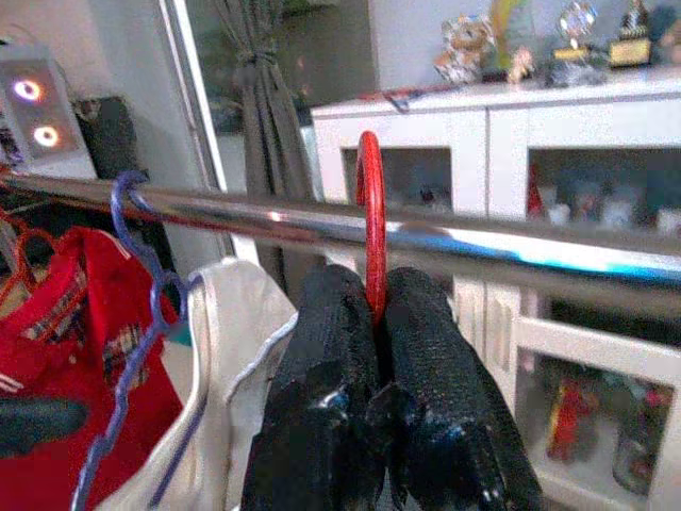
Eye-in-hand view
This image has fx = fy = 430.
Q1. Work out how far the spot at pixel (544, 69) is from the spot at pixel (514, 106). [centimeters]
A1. 6.8 centimeters

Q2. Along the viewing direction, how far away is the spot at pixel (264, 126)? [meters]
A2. 1.261 meters

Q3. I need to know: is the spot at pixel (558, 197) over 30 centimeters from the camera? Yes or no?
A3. yes

